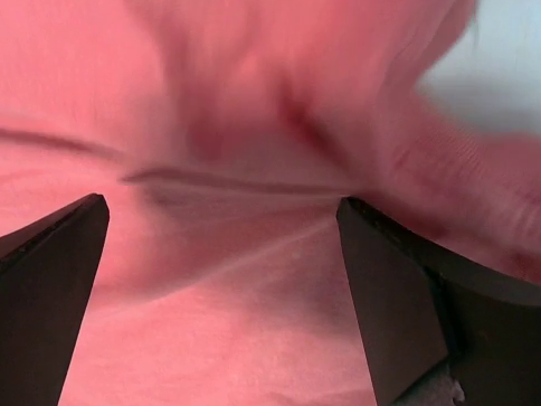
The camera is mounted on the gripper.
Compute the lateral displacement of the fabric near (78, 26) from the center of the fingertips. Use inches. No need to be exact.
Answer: 2 inches to the left
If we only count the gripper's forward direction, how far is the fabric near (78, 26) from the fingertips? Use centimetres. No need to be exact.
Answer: 4 centimetres
